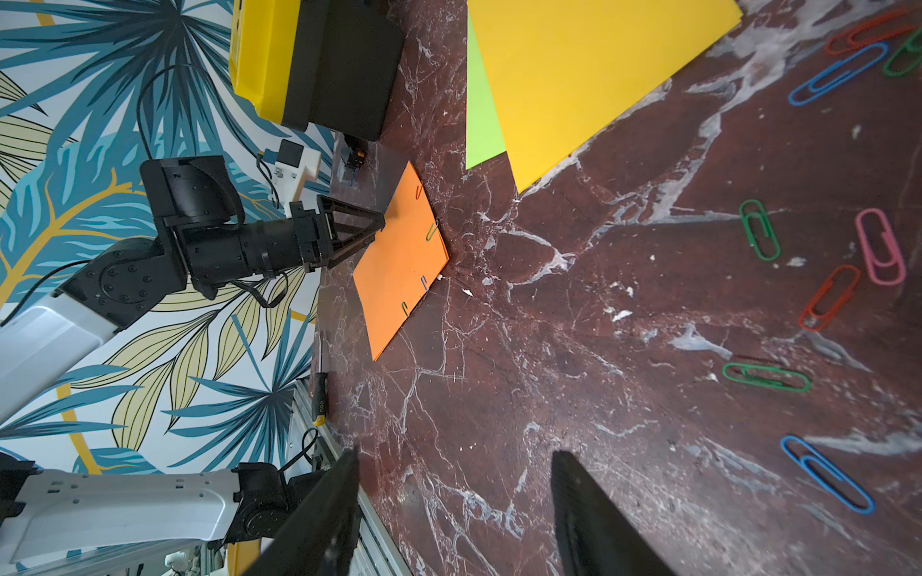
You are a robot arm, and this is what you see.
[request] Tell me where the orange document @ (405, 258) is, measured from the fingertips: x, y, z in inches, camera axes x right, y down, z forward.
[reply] (-2.3, -3.1, 12.1)
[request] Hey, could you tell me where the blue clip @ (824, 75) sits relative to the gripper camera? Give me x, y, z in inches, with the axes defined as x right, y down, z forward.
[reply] (6.2, -3.3, 5.4)
